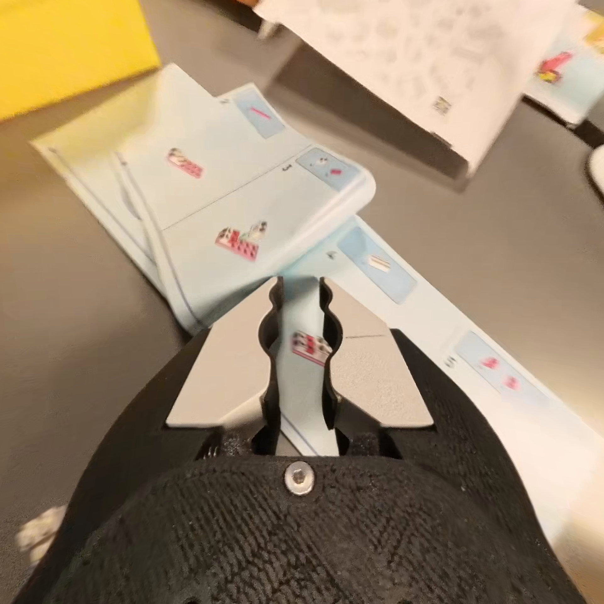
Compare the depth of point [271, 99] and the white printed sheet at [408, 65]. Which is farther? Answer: Point [271, 99].
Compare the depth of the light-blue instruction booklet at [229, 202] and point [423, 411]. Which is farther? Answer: The light-blue instruction booklet at [229, 202].
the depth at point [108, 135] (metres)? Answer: Approx. 0.188 metres.
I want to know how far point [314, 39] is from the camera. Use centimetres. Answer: Approx. 17.1 centimetres.
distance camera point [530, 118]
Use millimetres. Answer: Approx. 204 millimetres.
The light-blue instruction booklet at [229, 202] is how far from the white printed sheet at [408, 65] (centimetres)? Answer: Approx. 15.4 centimetres.
